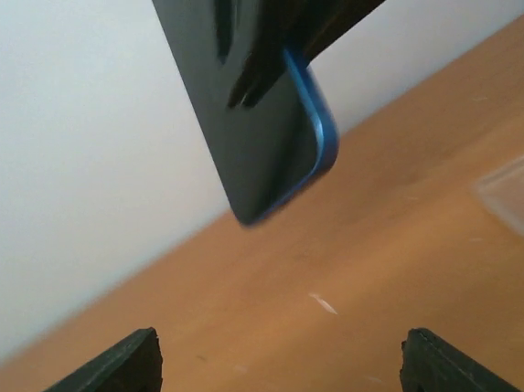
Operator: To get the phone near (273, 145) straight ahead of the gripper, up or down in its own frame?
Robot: Shift up.
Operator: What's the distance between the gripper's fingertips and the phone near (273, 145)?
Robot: That's about 6.9 cm.
